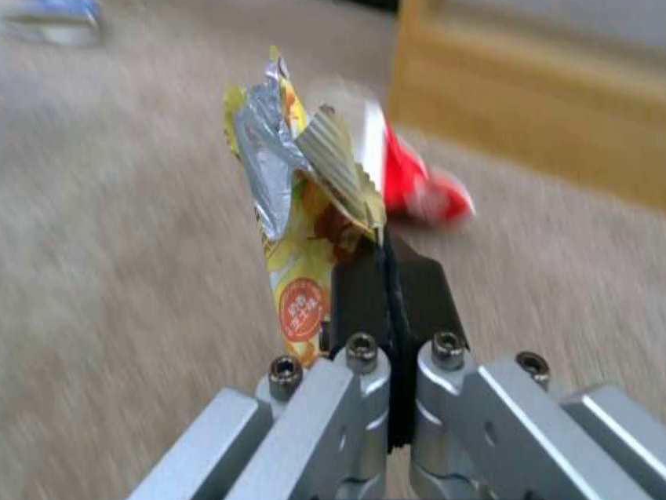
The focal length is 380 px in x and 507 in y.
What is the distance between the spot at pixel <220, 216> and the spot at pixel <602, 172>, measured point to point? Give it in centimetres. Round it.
43 centimetres
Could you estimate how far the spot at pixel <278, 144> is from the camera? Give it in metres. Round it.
0.14 metres
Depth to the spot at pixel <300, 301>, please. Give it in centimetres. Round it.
15 centimetres
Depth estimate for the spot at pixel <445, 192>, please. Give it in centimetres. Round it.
32 centimetres
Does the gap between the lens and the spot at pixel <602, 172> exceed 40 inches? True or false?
false
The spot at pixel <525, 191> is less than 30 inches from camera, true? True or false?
true
